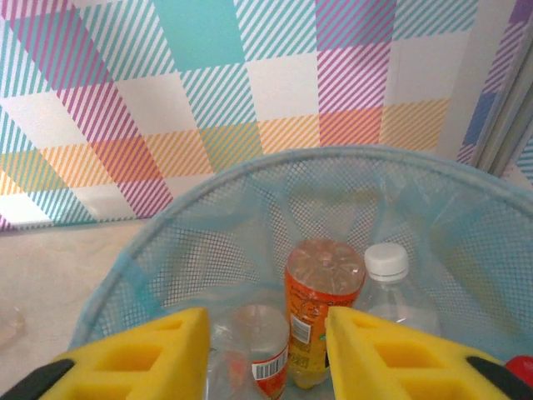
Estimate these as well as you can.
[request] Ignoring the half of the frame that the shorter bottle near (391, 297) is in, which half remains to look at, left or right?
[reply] Left.
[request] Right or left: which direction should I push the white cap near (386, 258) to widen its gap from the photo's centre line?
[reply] Right.
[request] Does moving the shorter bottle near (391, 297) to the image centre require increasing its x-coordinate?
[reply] No.
